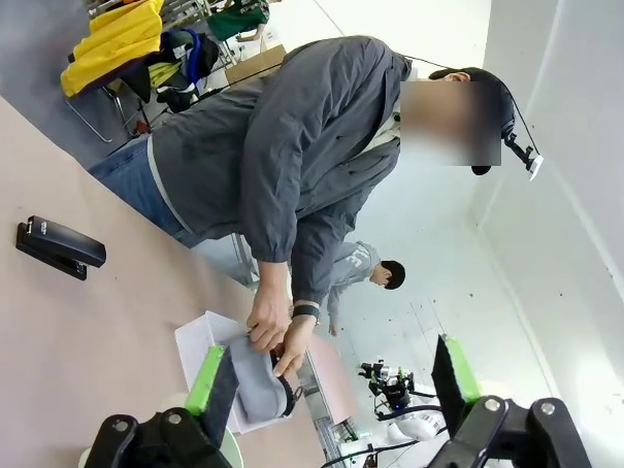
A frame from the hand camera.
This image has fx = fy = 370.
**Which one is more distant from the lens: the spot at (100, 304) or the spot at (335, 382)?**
spot at (335, 382)

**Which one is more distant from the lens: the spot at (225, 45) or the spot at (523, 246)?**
spot at (523, 246)

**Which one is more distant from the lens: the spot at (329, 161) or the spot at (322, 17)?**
spot at (322, 17)

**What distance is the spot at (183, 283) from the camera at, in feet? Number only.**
2.3

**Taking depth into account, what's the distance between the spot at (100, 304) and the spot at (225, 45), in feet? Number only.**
7.9

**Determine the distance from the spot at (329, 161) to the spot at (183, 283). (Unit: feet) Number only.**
1.3

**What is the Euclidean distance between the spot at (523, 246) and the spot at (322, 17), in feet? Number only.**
7.6

